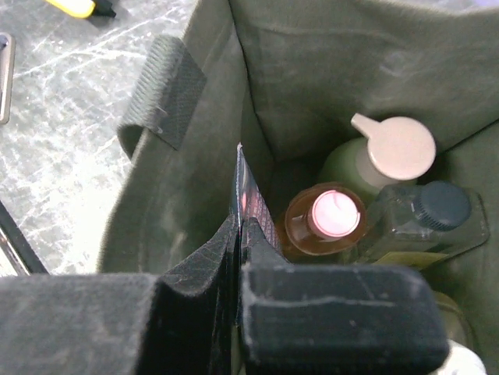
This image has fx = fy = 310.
For the black cap seen at (x=442, y=206), the width is 3.7 cm.
Width-wise, the pink cap seen at (x=335, y=215) comes in at 3.0 cm.
The pink cap seen at (x=335, y=215) lies at roughly 19.5 cm from the camera.
